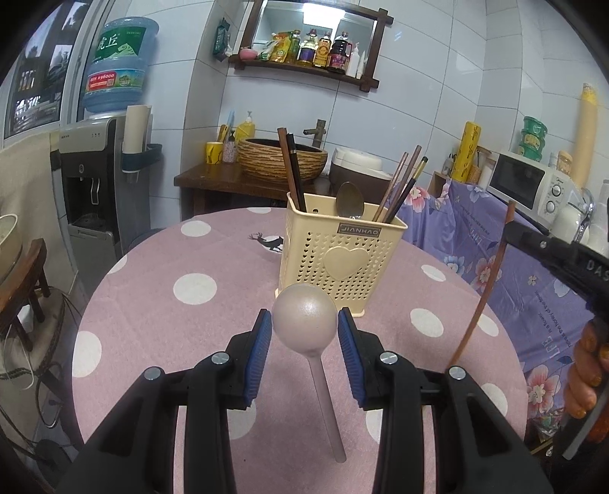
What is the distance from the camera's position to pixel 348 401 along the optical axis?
0.711 feet

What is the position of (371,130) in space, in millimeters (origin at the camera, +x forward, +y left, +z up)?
(1105, -360, 678)

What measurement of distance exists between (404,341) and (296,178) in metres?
0.272

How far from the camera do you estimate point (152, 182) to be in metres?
0.824

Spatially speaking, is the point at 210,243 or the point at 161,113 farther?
the point at 161,113

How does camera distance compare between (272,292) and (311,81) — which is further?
(311,81)

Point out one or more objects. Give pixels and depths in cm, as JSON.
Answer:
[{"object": "pink spoon", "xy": [305, 323], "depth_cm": 11.8}, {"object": "cream utensil holder", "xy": [340, 258], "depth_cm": 27.0}]

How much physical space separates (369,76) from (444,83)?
0.500 metres

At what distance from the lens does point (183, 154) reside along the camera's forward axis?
2.605 ft

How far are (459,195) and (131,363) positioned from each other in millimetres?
1324

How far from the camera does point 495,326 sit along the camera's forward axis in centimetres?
36.4

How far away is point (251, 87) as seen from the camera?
3.171 feet

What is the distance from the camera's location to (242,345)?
0.289 feet

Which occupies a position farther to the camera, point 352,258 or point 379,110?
point 379,110

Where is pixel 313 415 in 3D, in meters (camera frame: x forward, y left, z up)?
(0.197, -0.008, -0.164)

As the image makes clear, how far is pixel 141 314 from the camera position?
0.250 m

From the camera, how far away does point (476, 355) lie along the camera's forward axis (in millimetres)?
292

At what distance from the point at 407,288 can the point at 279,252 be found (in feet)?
0.871
